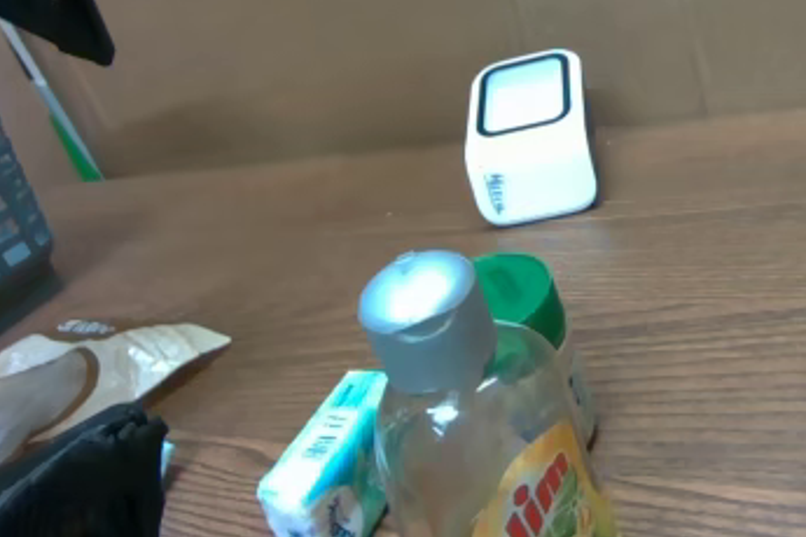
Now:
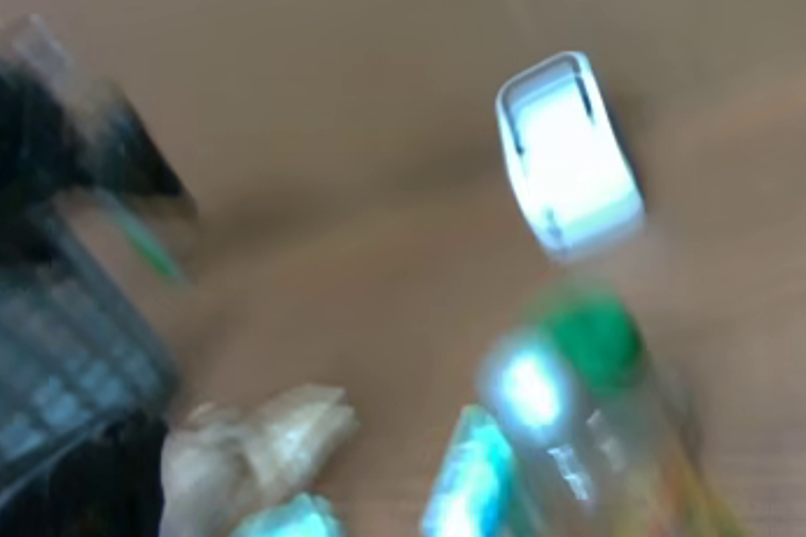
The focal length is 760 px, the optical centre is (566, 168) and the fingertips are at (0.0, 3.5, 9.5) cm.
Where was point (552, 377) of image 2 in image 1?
[446, 277]
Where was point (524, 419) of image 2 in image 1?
[397, 316]
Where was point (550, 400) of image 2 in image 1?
[437, 299]
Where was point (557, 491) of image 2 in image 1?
[419, 437]
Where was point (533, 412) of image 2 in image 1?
[411, 309]
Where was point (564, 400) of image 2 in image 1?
[452, 305]
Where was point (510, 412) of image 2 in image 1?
[384, 311]
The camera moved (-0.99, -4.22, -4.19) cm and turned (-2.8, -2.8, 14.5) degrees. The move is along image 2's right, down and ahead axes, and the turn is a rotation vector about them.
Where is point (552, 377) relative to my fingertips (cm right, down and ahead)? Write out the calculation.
Match in image 1: (446, 277)
Lens distortion: small
Without the rotation = (446, 277) rotated by (2.8, 2.8, -14.5) degrees = (510, 261)
Parallax in y = 261 - 377 = -116 px
Pixels from centre = 261 - 168 = 93 px
Depth = (focal length × move down - pixels from centre × move ahead) / parallax = (760 × (-4.22) - 93 × (-4.19)) / (-116) = (-3207.2 - (-389.67)) / (-116) = -2817.53 / (-116) = 24.3 cm
Right of the camera = (x - centre x) × depth / focal length = (552 - 566) × 24.3 / 760 = -0.4 cm
Down from the camera = (y - centre y) × depth / focal length = (377 - 168) × 24.3 / 760 = 6.7 cm
From the fingertips = (right, down, depth) - fingertips = (-0.4, 6.7, 24.3) - (0.0, 3.5, 9.5) = (-0.4, 3.2, 14.8) cm
Between the fingers? no
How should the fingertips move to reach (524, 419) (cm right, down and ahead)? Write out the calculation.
Match in image 1: (397, 316)
Lens distortion: small
Without the rotation = (397, 316) rotated by (2.8, 2.8, -14.5) degrees = (473, 309)
Parallax in y = 309 - 419 = -110 px
Pixels from centre = 309 - 168 = 141 px
Depth = (focal length × move down - pixels from centre × move ahead) / parallax = (760 × (-4.22) - 141 × (-4.19)) / (-110) = (-3207.2 - (-590.79)) / (-110) = -2616.41 / (-110) = 23.8 cm
Right of the camera = (x - centre x) × depth / focal length = (524 - 566) × 23.8 / 760 = -1.3 cm
Down from the camera = (y - centre y) × depth / focal length = (419 - 168) × 23.8 / 760 = 7.9 cm
From the fingertips = (right, down, depth) - fingertips = (-1.3, 7.9, 23.8) - (0.0, 3.5, 9.5) = (-1.3, 4.4, 14.3) cm
Between the fingers? no
